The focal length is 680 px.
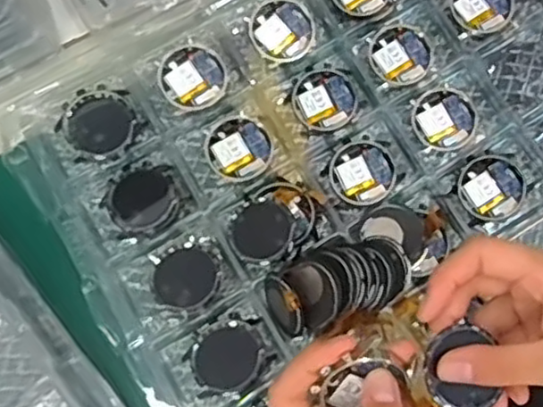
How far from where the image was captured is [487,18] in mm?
463

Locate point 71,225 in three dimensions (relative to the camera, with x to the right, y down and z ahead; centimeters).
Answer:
(-12.2, 1.3, 45.4)

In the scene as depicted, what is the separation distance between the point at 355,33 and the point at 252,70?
0.256 feet

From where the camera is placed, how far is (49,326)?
1.536 ft

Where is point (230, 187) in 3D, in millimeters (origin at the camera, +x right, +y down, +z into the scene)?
(-26, -11, 475)

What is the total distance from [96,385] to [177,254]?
0.312ft

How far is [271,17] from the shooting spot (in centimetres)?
47.7

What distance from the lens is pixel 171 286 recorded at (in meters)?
0.448

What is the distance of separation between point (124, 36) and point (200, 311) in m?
0.196

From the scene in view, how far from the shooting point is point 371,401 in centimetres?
32.8

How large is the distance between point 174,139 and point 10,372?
0.583ft

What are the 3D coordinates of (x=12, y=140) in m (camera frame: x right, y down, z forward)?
(-0.164, -0.042, 0.474)

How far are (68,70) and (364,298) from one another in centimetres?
27.9

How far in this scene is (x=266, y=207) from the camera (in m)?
0.450

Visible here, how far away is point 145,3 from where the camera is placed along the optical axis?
487 mm

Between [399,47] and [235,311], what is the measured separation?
0.212 meters

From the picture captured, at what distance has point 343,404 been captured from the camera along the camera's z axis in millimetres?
346

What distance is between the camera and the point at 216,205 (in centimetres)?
47.4
